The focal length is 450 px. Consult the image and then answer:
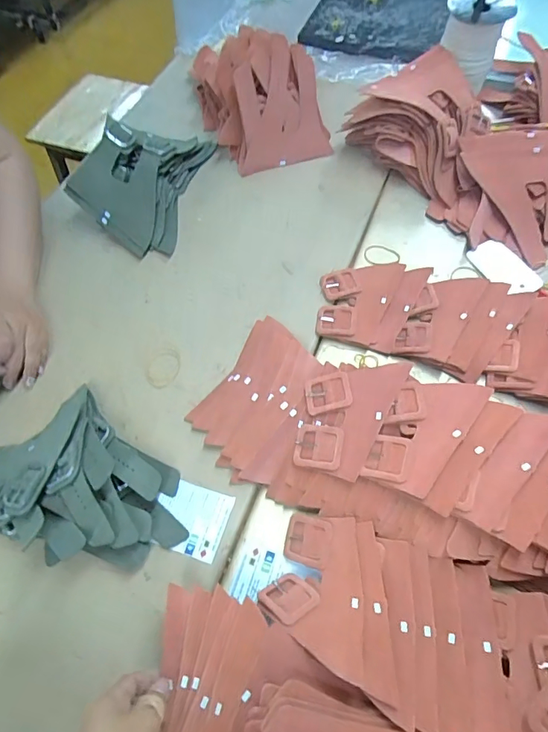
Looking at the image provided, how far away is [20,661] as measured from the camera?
17.71 inches

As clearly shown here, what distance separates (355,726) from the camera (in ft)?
1.226

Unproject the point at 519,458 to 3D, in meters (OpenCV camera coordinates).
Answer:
(0.235, 0.089, 0.436)

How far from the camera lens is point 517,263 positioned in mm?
637

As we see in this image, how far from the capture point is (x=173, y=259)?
68.5 cm

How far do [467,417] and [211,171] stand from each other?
579mm

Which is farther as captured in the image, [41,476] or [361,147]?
[361,147]

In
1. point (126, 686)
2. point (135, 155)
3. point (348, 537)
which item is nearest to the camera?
point (126, 686)

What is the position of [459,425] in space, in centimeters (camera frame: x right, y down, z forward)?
(18.6, 5.9, 45.5)

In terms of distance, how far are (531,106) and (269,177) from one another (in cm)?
44.2

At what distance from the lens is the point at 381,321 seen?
0.600 m

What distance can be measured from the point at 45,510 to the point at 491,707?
44.8 cm

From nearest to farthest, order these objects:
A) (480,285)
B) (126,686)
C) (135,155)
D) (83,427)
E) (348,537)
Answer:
(126,686)
(348,537)
(83,427)
(480,285)
(135,155)

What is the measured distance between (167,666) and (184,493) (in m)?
0.171

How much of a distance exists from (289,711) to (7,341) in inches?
19.28

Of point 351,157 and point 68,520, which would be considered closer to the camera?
point 68,520

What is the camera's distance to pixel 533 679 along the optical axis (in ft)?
1.272

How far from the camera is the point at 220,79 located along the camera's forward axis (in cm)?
72.9

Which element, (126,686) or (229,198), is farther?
(229,198)

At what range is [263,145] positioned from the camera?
748 mm

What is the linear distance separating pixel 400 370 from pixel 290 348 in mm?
139

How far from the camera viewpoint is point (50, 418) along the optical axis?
569mm

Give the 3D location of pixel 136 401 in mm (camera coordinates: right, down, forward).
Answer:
(-172, 44, 571)
